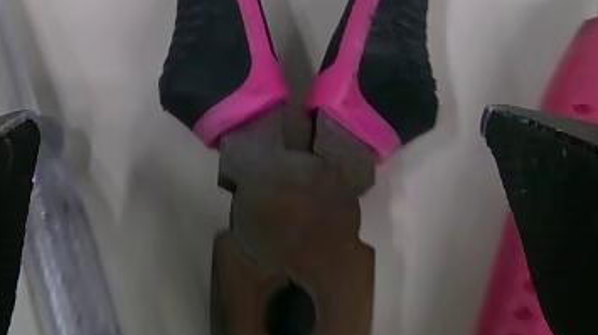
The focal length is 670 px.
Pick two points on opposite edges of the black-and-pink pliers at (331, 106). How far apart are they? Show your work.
Actual size ~ 4.7 cm
Endpoints: (162, 103), (436, 108)
Size in the image = sqrt((436 - 162)**2 + (108 - 103)**2) = 274 px
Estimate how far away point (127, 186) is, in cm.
12.2
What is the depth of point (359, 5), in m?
0.12
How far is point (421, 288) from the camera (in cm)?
11.5
